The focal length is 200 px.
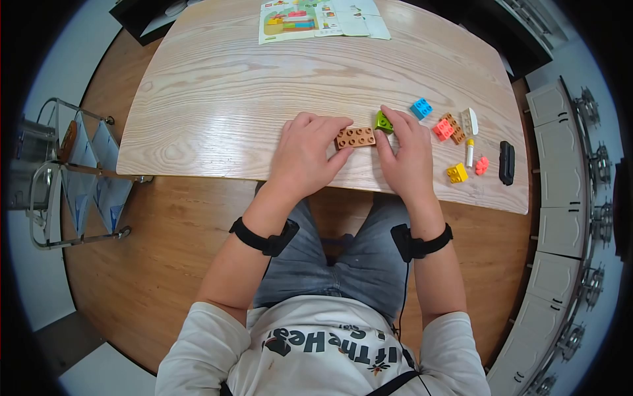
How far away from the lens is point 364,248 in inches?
20.15

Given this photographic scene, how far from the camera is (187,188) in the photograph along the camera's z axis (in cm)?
103.0

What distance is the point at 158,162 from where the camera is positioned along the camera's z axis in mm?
304

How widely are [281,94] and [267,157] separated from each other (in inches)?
4.70

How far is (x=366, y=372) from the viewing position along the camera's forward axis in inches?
8.20

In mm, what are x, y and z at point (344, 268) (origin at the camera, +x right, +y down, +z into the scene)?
(61, 148, 490)

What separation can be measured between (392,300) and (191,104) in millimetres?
637

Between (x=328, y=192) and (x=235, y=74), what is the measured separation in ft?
2.465

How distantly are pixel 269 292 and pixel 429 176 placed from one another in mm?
406

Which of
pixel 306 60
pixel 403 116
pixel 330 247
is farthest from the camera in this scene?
pixel 330 247

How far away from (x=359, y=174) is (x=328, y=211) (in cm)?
71.0

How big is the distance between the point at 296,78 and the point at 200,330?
0.430m

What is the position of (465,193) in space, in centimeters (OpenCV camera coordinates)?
(29.2, -3.2, 33.1)

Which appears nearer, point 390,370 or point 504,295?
point 390,370

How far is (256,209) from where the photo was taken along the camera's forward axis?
27.0cm

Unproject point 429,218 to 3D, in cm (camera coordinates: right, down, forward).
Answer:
(16.4, 1.3, 27.2)

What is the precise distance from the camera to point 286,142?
274 millimetres

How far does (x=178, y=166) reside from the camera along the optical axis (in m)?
0.310

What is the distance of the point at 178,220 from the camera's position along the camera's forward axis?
1.012 metres

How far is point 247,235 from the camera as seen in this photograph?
0.275 m

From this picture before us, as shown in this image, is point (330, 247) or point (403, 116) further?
point (330, 247)

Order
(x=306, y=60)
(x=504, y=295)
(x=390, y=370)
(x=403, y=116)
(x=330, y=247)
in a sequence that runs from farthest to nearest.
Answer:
1. (x=504, y=295)
2. (x=330, y=247)
3. (x=306, y=60)
4. (x=403, y=116)
5. (x=390, y=370)

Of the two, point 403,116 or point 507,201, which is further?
point 507,201
